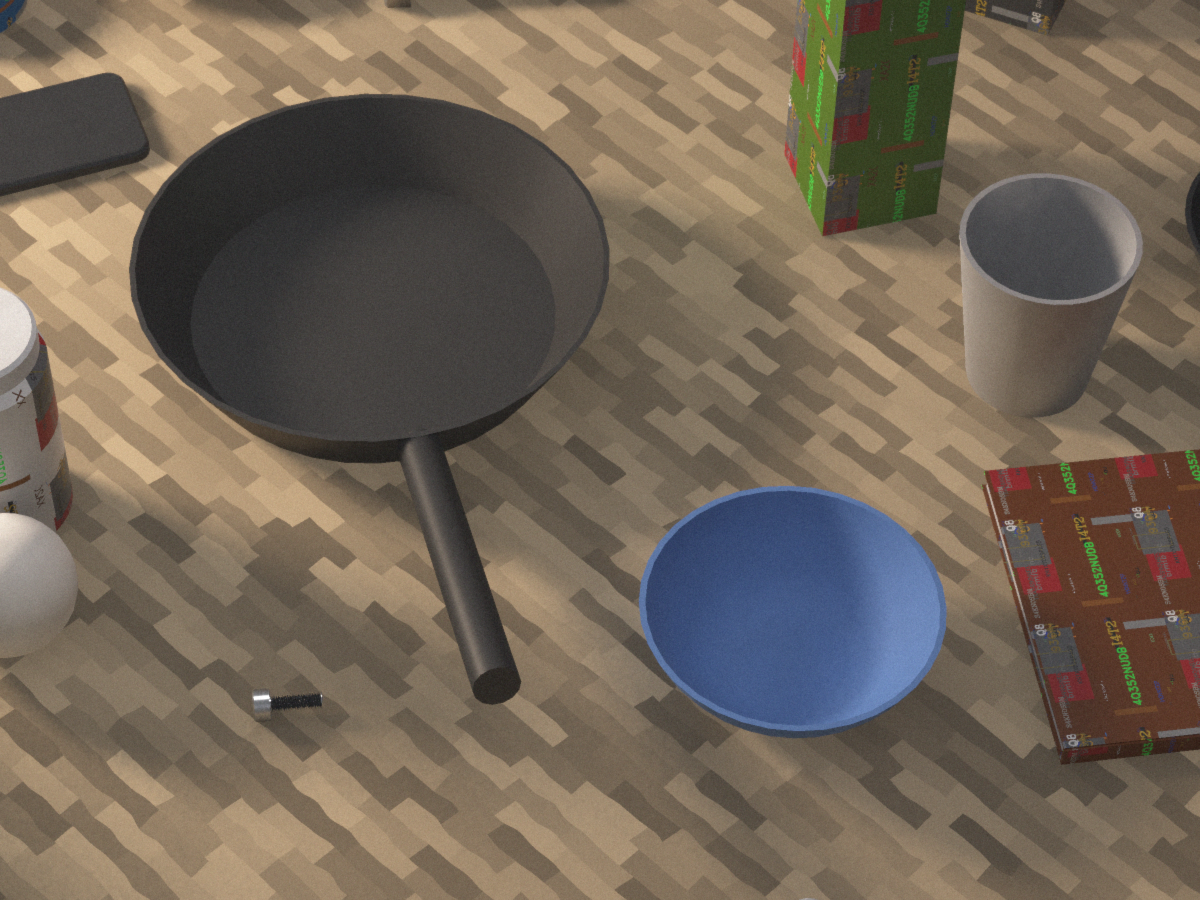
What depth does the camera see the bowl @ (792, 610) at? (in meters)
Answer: I'd say 1.45 m.
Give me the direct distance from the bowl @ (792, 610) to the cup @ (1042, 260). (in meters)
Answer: Roughly 0.23 m in a straight line.
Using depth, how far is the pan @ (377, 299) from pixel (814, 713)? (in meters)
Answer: Roughly 0.33 m.
